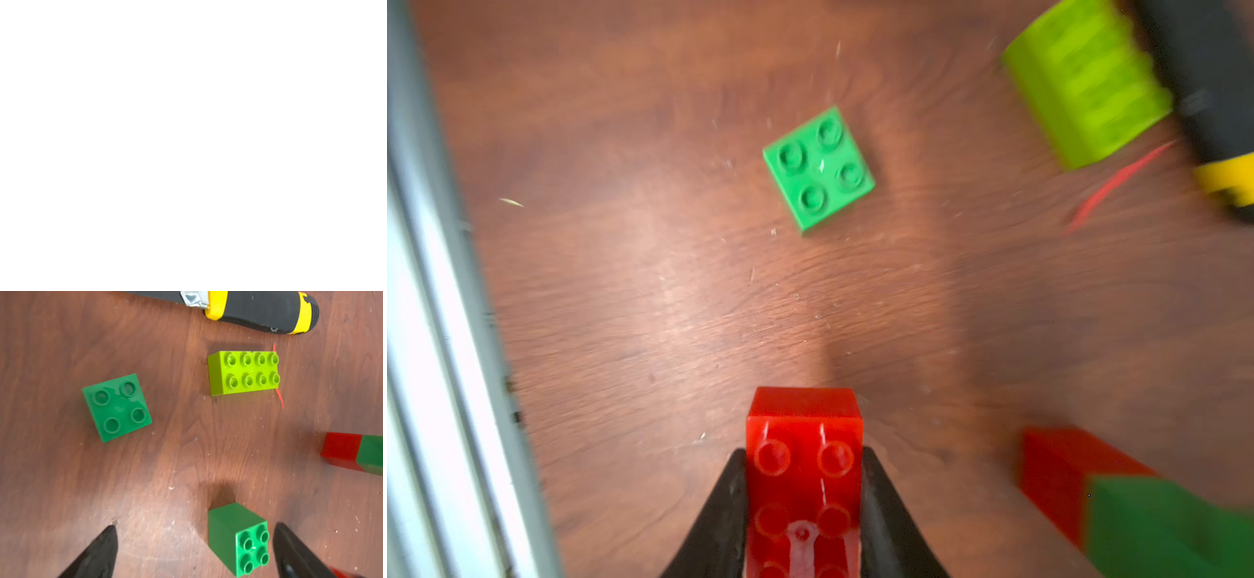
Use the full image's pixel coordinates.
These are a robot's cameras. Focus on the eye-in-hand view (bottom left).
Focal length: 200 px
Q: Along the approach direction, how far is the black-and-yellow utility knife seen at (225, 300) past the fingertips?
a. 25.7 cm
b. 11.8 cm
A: b.
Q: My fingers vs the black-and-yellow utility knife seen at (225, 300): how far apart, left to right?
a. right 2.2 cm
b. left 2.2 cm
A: a.
